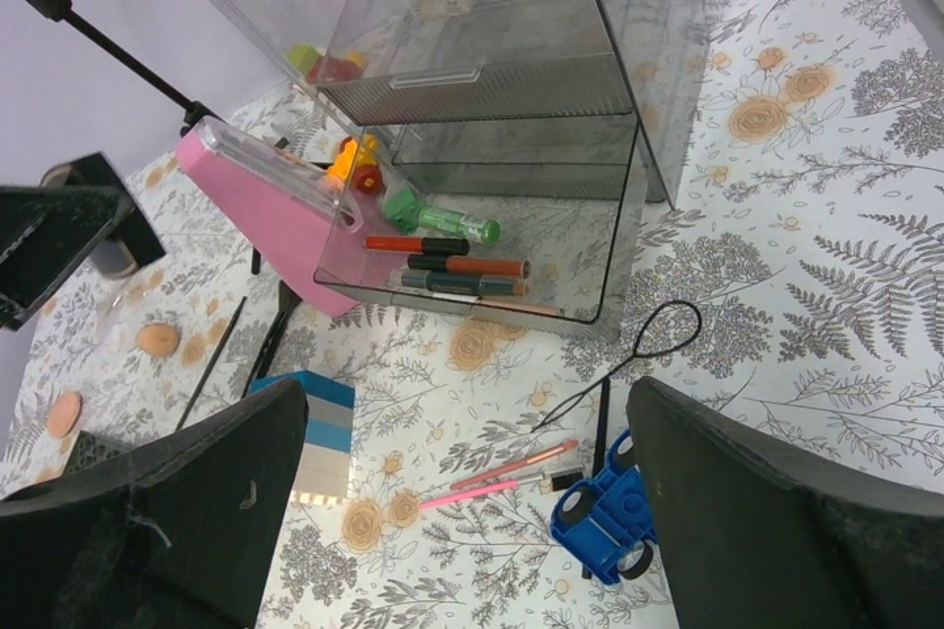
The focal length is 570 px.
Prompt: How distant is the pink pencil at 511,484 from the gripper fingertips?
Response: 11.1 inches

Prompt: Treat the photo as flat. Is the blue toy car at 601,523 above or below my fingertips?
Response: below

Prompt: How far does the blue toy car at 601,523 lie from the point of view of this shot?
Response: 13.3 inches

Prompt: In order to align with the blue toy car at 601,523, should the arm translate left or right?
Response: right

